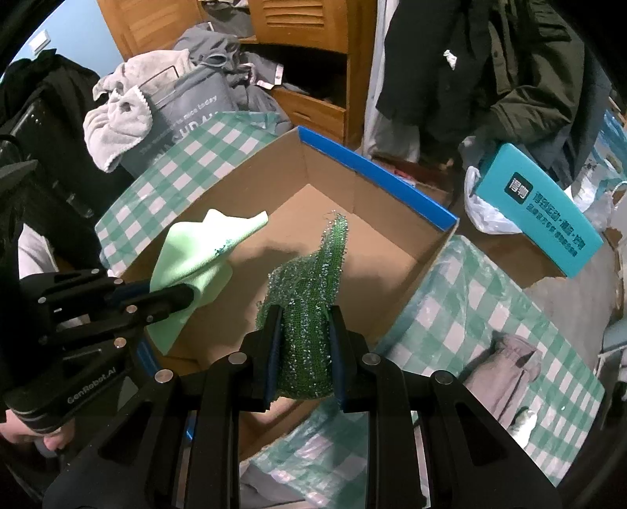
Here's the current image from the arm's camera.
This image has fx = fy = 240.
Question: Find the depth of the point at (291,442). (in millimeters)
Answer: 210 millimeters.

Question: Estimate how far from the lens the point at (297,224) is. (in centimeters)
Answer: 34.2 centimeters.

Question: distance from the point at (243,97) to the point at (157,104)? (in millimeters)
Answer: 424 millimeters.

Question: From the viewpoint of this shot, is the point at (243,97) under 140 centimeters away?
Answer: Yes.

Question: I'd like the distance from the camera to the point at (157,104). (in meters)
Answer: 0.387 meters.

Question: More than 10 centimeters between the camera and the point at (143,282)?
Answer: Yes.

